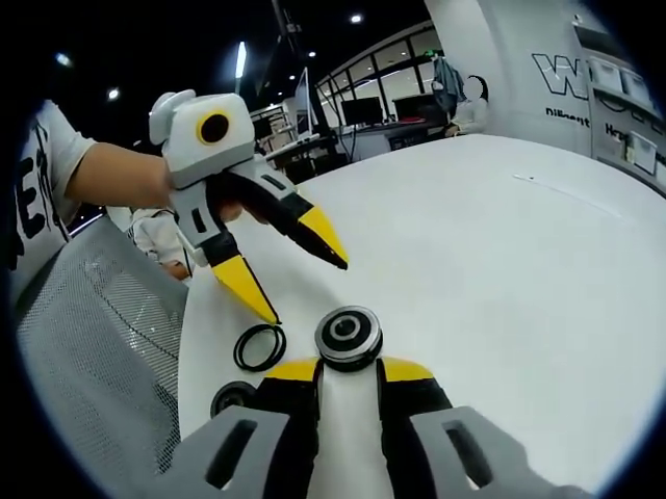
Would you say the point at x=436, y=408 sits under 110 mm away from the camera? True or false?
true

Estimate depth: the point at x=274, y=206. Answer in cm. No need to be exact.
16 cm

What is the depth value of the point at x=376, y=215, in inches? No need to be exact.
12 in

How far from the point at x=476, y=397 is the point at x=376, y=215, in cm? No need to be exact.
25 cm

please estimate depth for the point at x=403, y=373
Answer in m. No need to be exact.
0.08 m

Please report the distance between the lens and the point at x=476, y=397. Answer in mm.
84 mm

